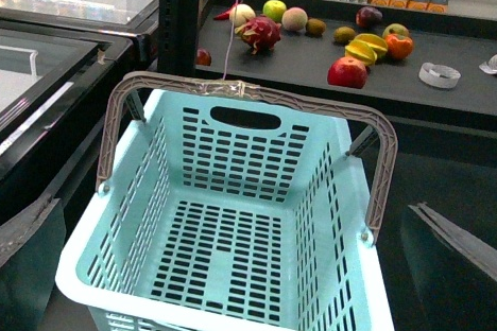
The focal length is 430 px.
the basket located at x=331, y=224 horizontal side vs hand:
right
the basket offset from the gripper tips along pointing direction:
30cm
up-down alignment to the basket, tool frame:
down 28cm
